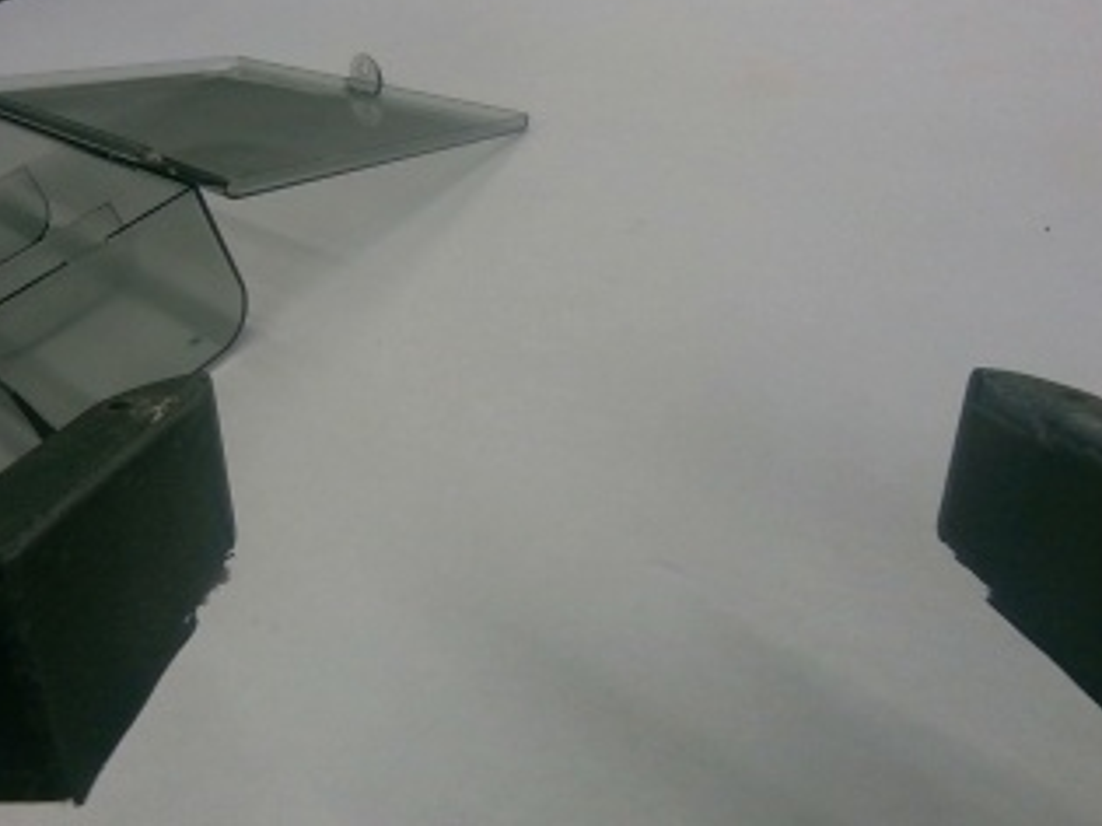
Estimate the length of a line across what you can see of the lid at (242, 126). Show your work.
True size ≈ 15.2 cm
Edge pixels: (51, 131), (527, 121)
Size in pixels = √((527 − 51)² + (131 − 121)²) = 476 px
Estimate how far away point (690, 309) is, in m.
0.192
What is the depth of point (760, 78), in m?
0.277
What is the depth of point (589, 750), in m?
0.120
